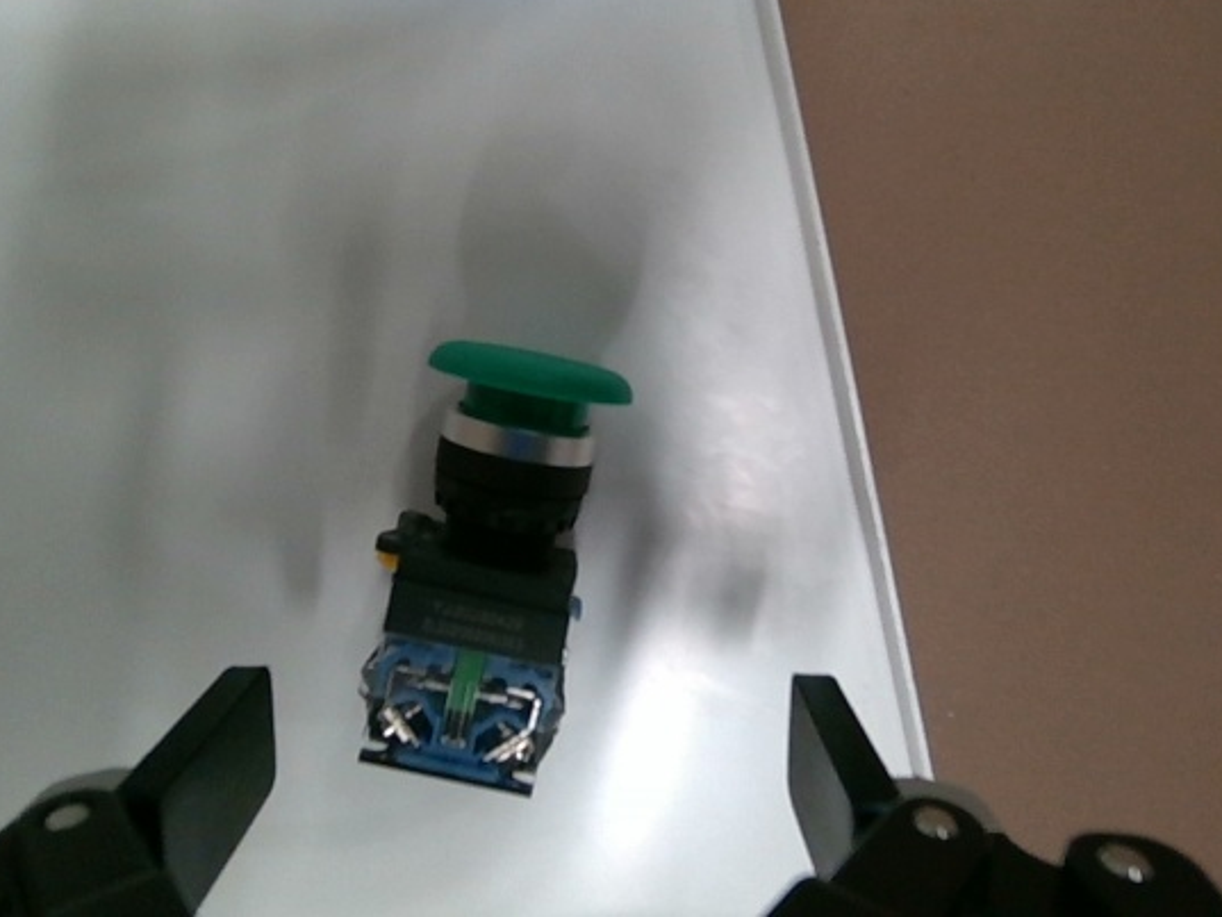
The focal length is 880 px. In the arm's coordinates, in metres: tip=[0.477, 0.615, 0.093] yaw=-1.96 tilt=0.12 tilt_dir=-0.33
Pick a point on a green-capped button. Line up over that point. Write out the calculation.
Green-capped button: pixel (490, 554)
Where the gripper would land: (539, 694)
Error right in the image ≈ -0.009 m
Error up in the image ≈ 0.025 m
Image right, in the arm's axes = (cos(yaw), sin(yaw)) = (cos(-1.96), sin(-1.96)) = (-0.379, -0.925)
Image up, in the arm's axes = (-sin(yaw), cos(yaw)) = (0.925, -0.379)
Move = error right · image right + error up · image up = -0.009 · (-0.379, -0.925) + 0.025 · (0.925, -0.379) = (0.027, -0.001) m
Goal = tip + move = (0.477, 0.615) + (0.027, -0.001) = (0.504, 0.614) m
Distance to move = √(0.027² + (-0.001)²) = 0.027 m
Lined up to begin with (within 0.02 m)? 0.027 ≥ 0.02, so no
